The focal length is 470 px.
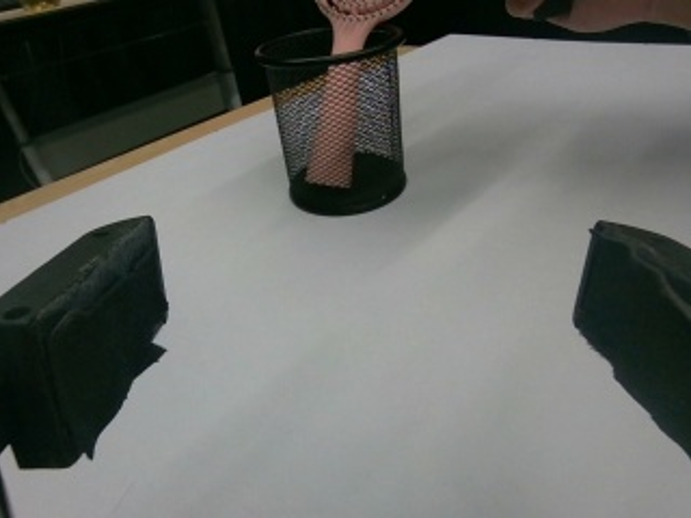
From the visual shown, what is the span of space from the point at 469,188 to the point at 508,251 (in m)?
0.073

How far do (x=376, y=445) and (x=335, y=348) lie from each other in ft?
0.171

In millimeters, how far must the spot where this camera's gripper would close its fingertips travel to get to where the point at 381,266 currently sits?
147

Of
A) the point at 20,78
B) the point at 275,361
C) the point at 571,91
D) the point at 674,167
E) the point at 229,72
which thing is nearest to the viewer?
the point at 275,361

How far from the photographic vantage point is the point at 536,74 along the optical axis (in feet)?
1.617

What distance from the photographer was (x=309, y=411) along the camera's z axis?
187mm

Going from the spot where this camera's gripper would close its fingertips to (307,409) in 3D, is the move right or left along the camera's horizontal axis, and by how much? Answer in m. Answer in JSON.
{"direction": "left", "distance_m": 0.023}

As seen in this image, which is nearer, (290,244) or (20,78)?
(290,244)

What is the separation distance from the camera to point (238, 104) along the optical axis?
5.982 ft

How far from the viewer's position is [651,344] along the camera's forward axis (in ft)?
0.250

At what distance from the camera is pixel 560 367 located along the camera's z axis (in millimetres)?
191

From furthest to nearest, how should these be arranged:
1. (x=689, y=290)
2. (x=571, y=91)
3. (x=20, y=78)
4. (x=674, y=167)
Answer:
(x=20, y=78) > (x=571, y=91) > (x=674, y=167) > (x=689, y=290)

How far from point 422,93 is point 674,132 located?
22.6 cm

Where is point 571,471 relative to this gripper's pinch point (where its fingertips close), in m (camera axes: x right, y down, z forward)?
(0.067, 0.069, 0.045)

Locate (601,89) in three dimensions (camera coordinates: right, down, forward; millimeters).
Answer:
(237, -157, 436)

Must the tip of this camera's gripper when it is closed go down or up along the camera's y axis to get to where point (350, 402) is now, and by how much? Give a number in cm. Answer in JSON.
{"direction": "down", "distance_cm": 5.6}

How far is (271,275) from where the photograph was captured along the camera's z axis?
0.264m

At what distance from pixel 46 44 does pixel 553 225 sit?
5.808 ft

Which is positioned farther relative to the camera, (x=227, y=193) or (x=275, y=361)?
(x=227, y=193)

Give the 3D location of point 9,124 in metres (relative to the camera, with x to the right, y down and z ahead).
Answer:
(-1.009, -0.406, 1.378)

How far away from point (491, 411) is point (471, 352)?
0.029 metres

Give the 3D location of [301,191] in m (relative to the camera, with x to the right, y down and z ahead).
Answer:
(-0.030, -0.045, 0.310)

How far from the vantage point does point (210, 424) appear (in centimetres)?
18.8

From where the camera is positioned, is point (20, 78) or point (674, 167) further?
point (20, 78)

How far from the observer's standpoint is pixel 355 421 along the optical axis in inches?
7.12

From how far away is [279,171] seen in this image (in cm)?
37.4

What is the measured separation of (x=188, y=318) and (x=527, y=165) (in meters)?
0.249
